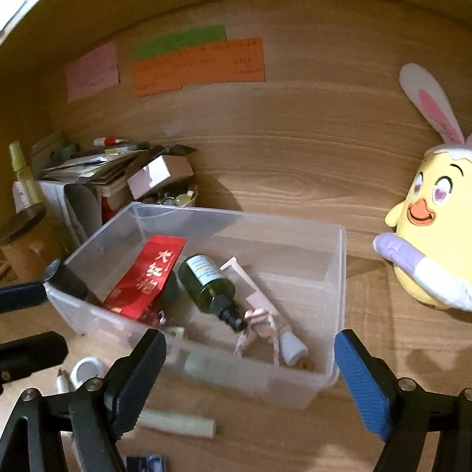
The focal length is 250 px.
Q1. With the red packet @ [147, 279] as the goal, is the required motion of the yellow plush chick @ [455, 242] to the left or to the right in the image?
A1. left

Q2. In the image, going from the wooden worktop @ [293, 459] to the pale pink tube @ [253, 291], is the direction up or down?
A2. up

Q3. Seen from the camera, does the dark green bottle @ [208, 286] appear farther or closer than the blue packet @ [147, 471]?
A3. farther

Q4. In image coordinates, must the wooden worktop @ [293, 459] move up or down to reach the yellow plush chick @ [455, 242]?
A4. up

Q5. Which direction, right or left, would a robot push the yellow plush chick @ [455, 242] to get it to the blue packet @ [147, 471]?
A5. left

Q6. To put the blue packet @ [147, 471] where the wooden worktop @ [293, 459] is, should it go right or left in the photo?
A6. right

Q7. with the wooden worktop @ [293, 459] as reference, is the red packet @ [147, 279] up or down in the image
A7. up

